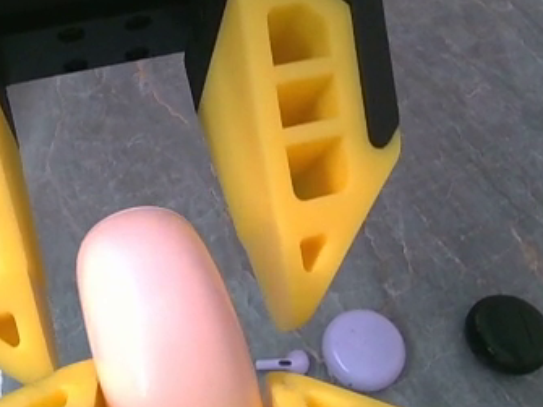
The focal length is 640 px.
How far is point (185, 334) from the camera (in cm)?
8.1
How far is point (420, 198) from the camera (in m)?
0.462
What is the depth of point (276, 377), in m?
0.088
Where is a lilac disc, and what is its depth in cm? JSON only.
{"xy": [363, 346], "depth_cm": 37.9}
